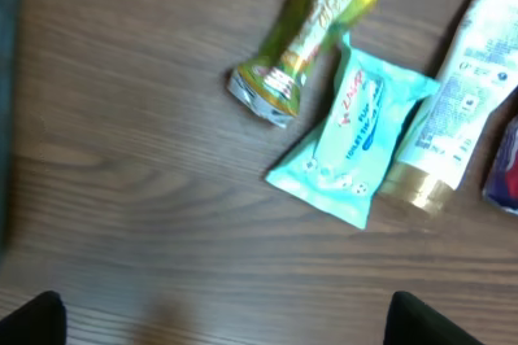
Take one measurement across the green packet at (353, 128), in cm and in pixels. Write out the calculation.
Actual size: about 11.9 cm
Edge pixels: (313, 206), (388, 63)
Size in the image = sqrt((388 - 313)^2 + (206 - 63)^2) = 161 px
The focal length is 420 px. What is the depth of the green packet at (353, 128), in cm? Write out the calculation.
Depth = focal length * actual size / size in the image = 420 * 11.9 / 161 = 31.0 cm
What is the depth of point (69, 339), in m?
0.332
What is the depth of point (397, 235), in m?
0.343
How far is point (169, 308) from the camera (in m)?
0.335
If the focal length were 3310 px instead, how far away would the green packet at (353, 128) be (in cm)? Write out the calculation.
Depth = focal length * actual size / size in the image = 3310 * 11.9 / 161 = 244.7 cm
